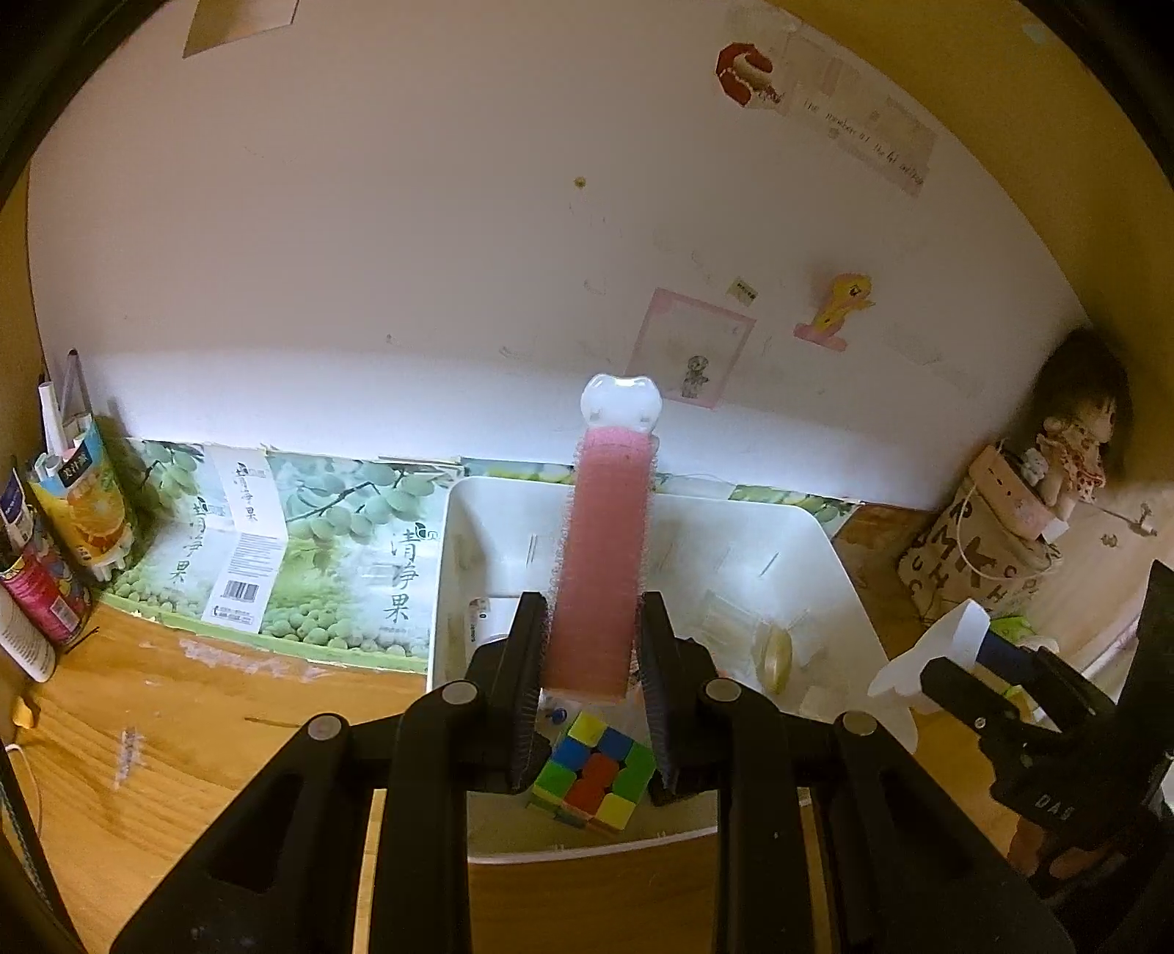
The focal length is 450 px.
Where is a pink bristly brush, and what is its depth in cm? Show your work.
Location: (601, 568)
Opposite edges: (567, 531), (644, 542)
Size in pixels = √((644 − 567)² + (542 − 531)²) = 78 px
True size ≈ 2.1 cm
Depth = focal length × true size / size in pixels = 450 × 2.1 / 78 = 12.1 cm
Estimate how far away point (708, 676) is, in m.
0.082
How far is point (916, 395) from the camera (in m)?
0.310
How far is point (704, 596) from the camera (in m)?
0.385
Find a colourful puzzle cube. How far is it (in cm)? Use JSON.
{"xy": [593, 783], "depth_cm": 20.1}
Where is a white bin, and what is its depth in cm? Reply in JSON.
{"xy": [768, 558], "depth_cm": 40.4}
